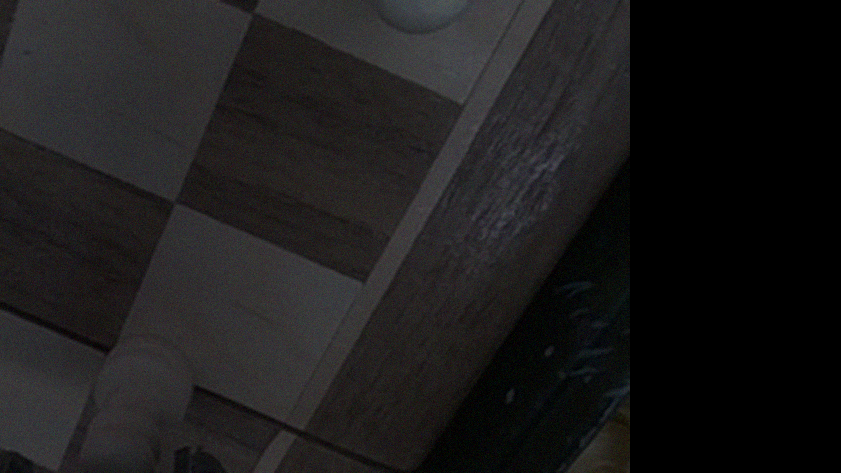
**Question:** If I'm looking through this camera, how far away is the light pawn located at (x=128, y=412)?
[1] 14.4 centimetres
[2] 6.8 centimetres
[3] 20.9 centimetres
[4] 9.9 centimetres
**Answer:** 1

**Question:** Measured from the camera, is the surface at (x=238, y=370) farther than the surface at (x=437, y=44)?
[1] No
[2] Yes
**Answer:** 2

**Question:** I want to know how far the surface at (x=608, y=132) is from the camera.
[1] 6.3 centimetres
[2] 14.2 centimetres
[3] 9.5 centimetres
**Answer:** 2

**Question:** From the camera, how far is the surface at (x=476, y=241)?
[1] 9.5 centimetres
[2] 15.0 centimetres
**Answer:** 2

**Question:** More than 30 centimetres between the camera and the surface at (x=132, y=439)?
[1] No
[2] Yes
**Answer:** 1

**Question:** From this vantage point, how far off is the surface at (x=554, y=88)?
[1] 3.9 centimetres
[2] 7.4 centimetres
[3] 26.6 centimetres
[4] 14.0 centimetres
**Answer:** 4

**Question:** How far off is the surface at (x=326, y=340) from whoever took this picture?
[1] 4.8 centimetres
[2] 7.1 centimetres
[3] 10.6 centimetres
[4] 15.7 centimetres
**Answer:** 4

